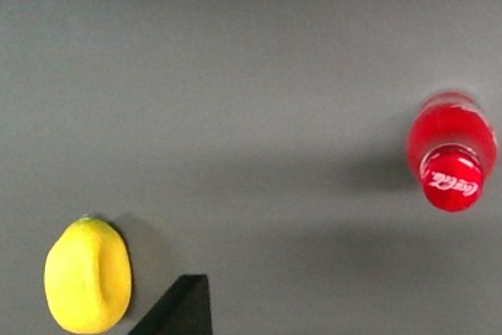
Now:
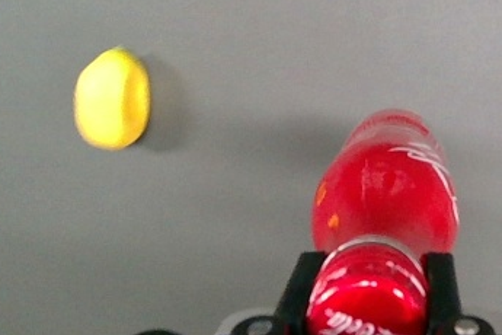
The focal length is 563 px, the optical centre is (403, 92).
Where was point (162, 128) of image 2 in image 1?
[151, 293]
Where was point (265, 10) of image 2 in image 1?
[244, 144]
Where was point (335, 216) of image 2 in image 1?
moved
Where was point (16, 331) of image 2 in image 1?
out of view
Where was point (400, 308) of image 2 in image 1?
moved
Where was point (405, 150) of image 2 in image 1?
moved
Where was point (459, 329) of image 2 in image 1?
on the gripper
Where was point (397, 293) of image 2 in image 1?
moved
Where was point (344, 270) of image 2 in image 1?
moved
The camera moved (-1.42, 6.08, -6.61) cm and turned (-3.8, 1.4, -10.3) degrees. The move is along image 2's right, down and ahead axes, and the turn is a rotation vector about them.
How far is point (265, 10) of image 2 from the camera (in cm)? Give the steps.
Same point in image 1: (244, 144)
Lens distortion: small
Without the rotation = (244, 144) rotated by (3.8, -1.4, 10.3) degrees = (226, 76)
Parallax in y = 76 − 10 = 66 px
Pixels from centre = 76 − 92 = -16 px
Depth = (focal length × move down − pixels from centre × move ahead) / parallax = (563 × 6.08 − (-16) × (-6.61)) / 66 = (3423.04 − 105.76) / 66 = 3317.28 / 66 = 50.3 cm
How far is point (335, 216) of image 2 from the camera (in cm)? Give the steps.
Same point in image 1: it moved, so can't triangulate
Depth by eye ≈ 16.4 cm
